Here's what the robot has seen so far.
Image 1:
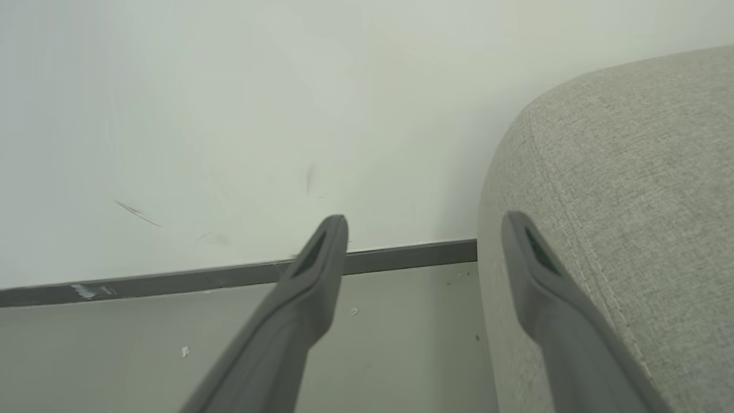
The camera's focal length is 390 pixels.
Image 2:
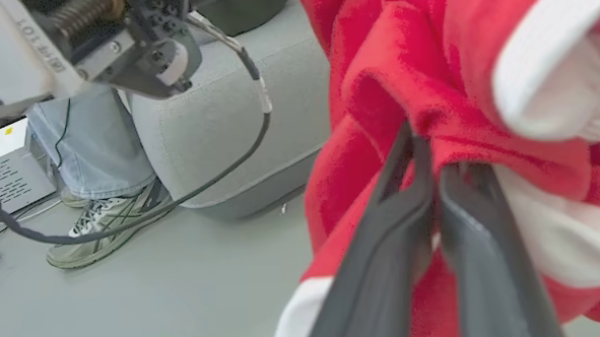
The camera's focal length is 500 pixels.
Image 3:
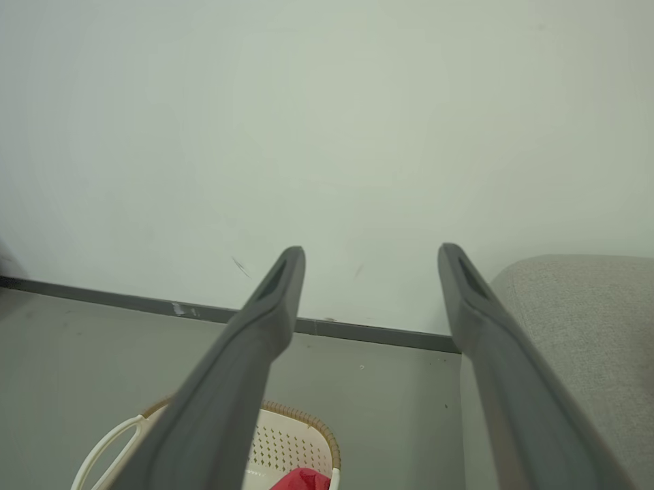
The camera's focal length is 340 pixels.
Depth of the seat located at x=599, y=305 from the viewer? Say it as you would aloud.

thirty centimetres

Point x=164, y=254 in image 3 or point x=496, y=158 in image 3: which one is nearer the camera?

point x=496, y=158 in image 3

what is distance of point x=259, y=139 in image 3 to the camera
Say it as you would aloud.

fifty-six centimetres

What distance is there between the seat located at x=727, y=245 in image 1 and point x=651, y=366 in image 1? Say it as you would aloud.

five centimetres

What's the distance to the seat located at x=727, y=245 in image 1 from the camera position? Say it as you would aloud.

twelve centimetres

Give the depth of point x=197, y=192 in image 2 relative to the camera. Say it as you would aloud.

one hundred four centimetres

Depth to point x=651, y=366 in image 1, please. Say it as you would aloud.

eleven centimetres

